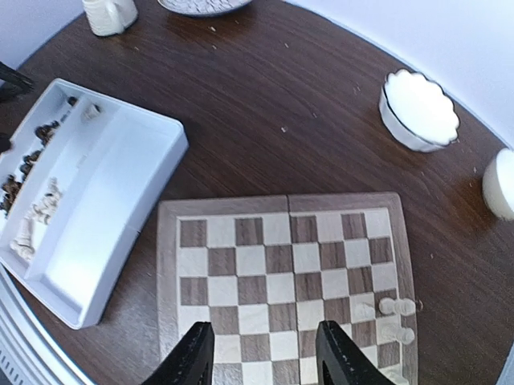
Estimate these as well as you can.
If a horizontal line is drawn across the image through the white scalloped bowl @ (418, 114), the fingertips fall below it.
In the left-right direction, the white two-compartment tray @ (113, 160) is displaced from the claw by 20 cm left.
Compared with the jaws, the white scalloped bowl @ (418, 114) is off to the right.
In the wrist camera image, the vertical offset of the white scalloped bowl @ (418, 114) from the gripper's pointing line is 5 cm up.
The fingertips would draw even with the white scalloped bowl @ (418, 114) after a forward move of 34 cm.
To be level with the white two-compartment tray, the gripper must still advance 25 cm.
